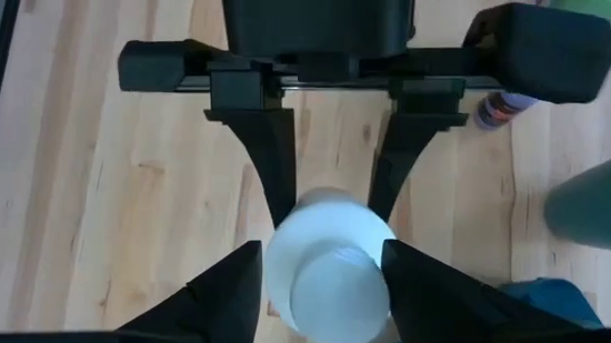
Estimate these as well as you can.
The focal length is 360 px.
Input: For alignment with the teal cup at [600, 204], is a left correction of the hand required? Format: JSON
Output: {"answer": false}
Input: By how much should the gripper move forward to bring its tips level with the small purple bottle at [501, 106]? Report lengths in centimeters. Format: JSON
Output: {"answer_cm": 23}
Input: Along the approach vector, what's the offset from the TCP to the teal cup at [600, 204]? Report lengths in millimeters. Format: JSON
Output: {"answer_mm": 144}
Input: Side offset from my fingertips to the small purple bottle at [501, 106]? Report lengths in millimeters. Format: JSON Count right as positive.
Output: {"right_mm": 169}
